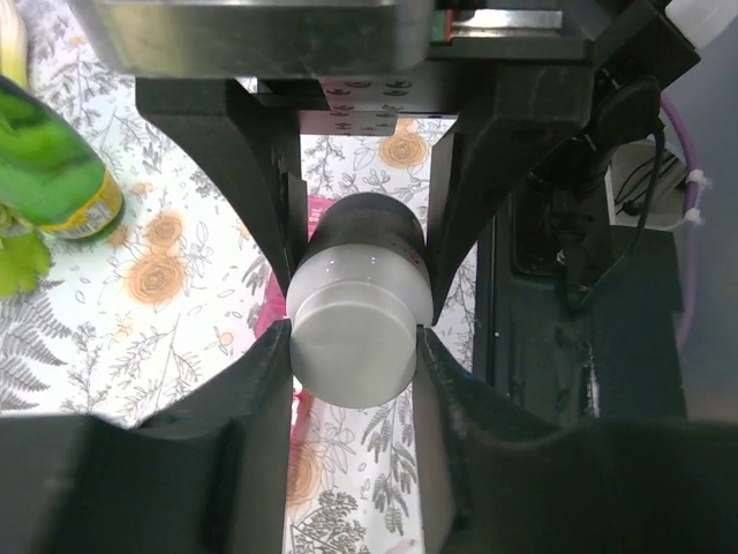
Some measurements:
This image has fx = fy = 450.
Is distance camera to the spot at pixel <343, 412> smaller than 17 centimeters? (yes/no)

no

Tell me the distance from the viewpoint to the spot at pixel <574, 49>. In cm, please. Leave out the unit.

9.1

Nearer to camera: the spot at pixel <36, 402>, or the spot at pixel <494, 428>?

spot at pixel <494, 428>

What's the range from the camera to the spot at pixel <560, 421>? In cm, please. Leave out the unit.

28.0

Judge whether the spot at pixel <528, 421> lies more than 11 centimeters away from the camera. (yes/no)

no

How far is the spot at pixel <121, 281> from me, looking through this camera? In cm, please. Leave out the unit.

33.7

